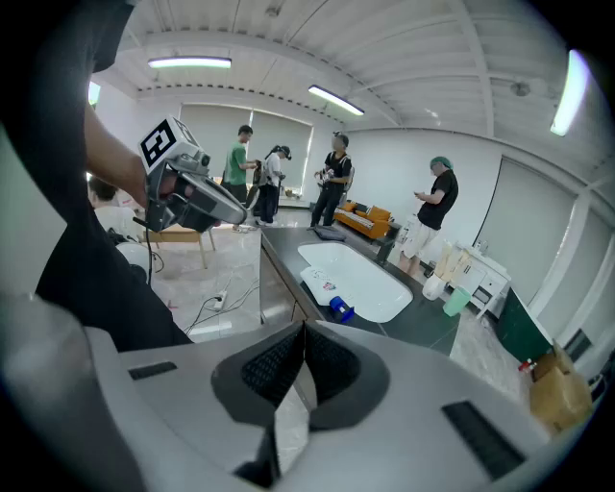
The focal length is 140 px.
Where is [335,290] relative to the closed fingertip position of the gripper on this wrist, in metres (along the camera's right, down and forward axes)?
(0.075, 0.047, 0.227)

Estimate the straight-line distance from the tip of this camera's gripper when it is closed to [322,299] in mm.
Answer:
225

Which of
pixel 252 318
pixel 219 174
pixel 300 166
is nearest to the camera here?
pixel 252 318

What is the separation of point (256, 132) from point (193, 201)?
13.166ft

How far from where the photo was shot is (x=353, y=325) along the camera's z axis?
11.57 inches

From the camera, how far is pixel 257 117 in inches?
105.74

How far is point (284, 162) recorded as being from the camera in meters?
3.539

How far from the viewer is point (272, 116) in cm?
281.6

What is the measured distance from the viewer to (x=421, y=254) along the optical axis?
54.06 inches

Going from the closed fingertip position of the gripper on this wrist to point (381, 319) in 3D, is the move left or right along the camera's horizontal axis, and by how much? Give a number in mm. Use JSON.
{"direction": "right", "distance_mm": 201}

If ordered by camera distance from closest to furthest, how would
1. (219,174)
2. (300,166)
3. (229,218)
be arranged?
1. (229,218)
2. (219,174)
3. (300,166)

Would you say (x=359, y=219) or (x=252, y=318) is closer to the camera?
(x=252, y=318)

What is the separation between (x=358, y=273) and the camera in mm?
634

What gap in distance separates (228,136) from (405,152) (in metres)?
4.002

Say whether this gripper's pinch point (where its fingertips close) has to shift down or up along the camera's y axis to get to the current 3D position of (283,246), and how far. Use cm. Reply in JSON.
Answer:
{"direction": "up", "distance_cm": 6.1}

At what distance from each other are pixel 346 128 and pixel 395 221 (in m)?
3.215

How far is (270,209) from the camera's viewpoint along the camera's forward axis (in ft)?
8.560

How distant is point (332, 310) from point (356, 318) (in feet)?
0.204

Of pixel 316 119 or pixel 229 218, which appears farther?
pixel 316 119

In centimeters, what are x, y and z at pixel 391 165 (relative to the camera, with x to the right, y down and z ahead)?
(195.4, -191.9, 281.4)

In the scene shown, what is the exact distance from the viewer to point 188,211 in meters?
0.185

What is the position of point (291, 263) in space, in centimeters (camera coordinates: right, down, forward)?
(-5.0, 5.0, 46.8)

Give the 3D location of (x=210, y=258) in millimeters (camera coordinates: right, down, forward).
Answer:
(-1153, 125, 1553)

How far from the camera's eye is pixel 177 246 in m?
1.581

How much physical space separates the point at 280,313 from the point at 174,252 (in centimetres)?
182.7

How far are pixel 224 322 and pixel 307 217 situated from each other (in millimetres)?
3174
